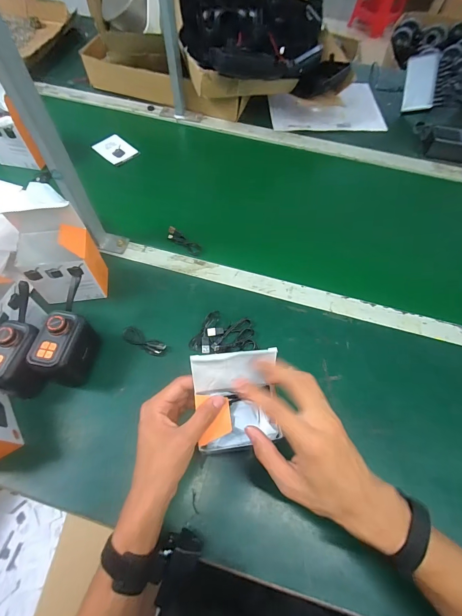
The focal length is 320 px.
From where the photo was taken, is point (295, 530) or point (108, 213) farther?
point (108, 213)

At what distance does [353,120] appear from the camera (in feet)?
2.752

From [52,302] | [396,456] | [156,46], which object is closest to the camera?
[396,456]

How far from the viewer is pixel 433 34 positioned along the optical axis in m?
1.717

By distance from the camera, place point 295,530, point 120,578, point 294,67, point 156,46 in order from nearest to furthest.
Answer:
point 120,578, point 295,530, point 294,67, point 156,46

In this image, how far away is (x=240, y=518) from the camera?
418mm

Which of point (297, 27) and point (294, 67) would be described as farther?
point (297, 27)

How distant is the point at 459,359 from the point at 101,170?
809 millimetres

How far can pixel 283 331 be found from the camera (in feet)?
1.805

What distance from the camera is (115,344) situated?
1.712ft

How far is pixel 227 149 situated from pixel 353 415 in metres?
0.693

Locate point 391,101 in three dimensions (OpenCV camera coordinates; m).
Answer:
(0.446, -0.574, 0.895)

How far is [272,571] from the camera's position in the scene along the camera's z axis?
0.391 metres

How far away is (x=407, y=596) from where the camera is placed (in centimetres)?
36.5

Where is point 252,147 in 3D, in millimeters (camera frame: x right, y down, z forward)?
(55, -410, 822)

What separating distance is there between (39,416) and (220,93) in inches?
29.13

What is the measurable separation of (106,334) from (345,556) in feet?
1.479

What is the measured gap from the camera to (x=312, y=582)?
38.9cm

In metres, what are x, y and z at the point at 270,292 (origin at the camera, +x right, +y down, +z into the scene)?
(0.071, -0.028, 0.587)

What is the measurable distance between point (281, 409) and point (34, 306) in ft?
1.349

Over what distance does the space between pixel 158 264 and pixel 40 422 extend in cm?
31.6

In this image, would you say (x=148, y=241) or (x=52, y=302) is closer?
(x=52, y=302)

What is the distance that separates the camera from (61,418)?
46.7cm
